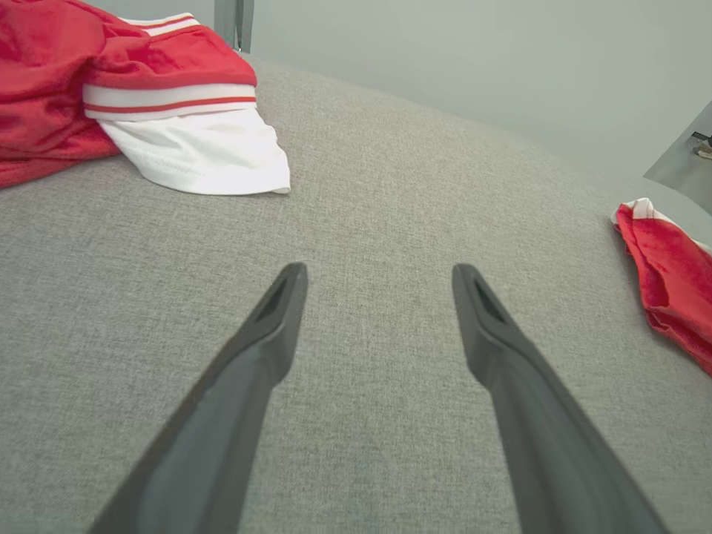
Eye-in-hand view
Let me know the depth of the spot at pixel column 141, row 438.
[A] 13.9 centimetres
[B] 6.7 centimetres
A
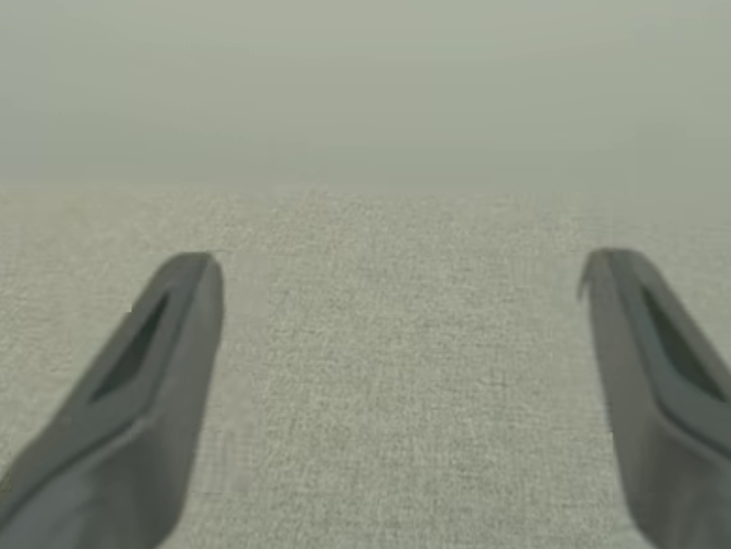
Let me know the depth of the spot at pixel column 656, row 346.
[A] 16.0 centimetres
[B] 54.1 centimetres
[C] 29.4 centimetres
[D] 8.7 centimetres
D
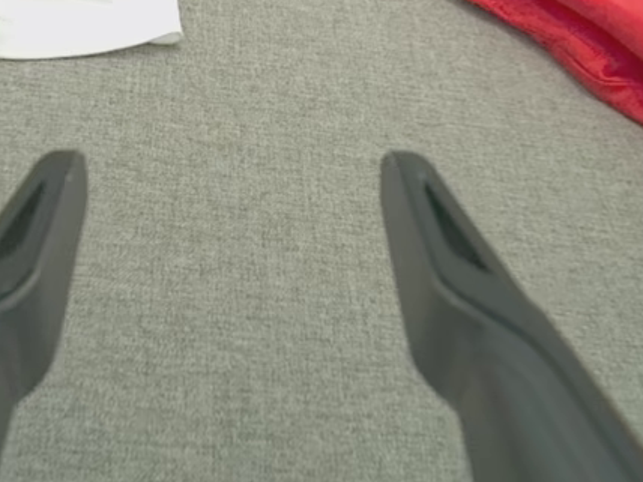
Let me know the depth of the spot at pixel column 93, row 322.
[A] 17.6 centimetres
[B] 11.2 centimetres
A
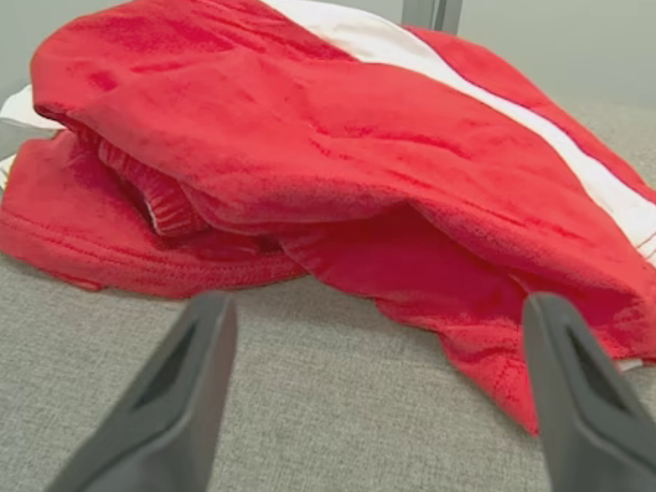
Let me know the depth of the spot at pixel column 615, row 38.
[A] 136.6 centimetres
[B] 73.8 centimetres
B
